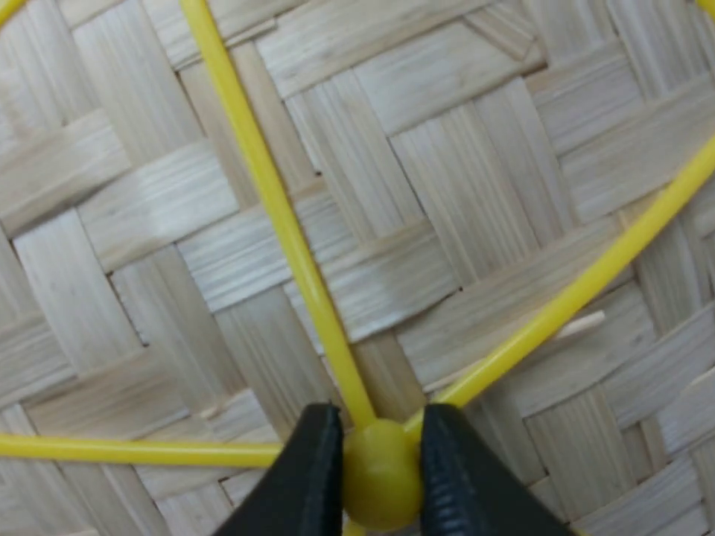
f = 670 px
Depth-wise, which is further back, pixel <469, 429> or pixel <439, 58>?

pixel <439, 58>

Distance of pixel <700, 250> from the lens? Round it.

13 cm

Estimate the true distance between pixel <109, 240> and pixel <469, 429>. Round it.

7 cm

